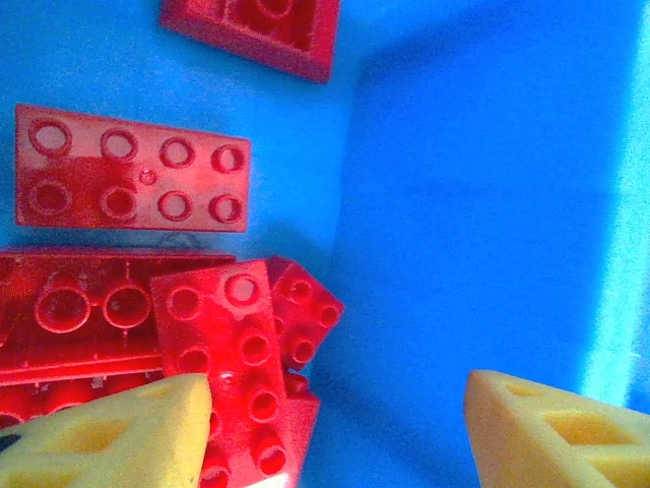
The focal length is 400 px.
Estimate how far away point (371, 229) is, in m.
0.15
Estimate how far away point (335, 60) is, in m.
0.17
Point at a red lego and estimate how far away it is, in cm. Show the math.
Pixel: (133, 178)
Edge pixels: (130, 229), (133, 122)
Size in the image = √((133 − 130)² + (229 − 122)²) = 107 px
Actual size ≈ 3.1 cm
Distance from the camera = focal length × actual size ÷ size in the image = 400 × 3.1 ÷ 107 = 11.6 cm
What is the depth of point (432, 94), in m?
0.14
